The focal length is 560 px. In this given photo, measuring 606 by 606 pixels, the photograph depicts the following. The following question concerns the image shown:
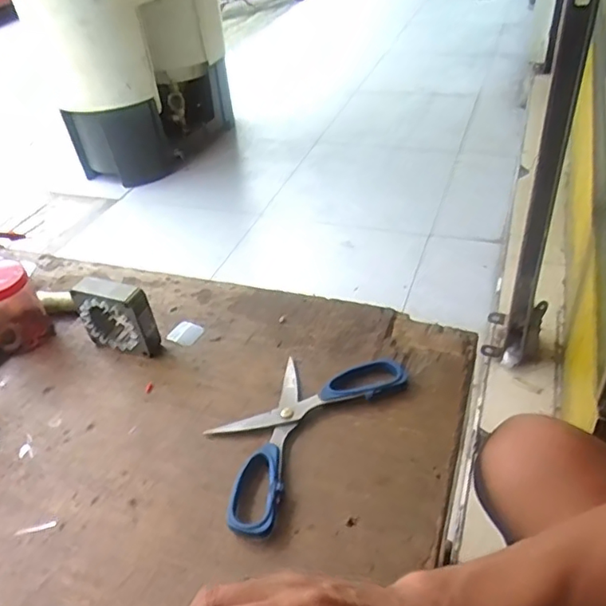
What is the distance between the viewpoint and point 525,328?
1.107 metres

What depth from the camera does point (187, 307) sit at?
0.622 meters

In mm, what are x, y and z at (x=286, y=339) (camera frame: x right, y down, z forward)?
(-17, 37, 570)

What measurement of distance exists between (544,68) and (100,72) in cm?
172.8

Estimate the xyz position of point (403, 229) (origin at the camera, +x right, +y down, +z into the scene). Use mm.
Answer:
(346, -253, 1938)

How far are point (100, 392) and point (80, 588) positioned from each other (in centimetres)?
18.4

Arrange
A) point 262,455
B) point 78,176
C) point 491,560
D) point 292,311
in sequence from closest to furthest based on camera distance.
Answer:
1. point 491,560
2. point 262,455
3. point 292,311
4. point 78,176

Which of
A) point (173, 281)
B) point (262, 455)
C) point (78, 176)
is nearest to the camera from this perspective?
point (262, 455)

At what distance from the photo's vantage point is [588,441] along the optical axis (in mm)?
445

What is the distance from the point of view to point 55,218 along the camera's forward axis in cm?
249.9

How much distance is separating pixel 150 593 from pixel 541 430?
310 millimetres

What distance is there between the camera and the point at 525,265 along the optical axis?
1013 mm

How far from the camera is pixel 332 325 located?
0.578 m

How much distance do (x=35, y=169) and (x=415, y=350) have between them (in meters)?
2.523

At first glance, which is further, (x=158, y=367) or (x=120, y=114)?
(x=120, y=114)

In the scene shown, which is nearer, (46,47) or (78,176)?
(46,47)

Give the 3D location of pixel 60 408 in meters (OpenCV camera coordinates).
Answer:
(-0.225, 0.098, 0.523)

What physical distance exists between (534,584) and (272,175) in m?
1.995

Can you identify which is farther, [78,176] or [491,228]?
[78,176]

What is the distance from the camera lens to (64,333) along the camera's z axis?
0.608m

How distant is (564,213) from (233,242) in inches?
45.43

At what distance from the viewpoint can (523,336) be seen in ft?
3.672

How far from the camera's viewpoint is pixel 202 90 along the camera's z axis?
2.580m
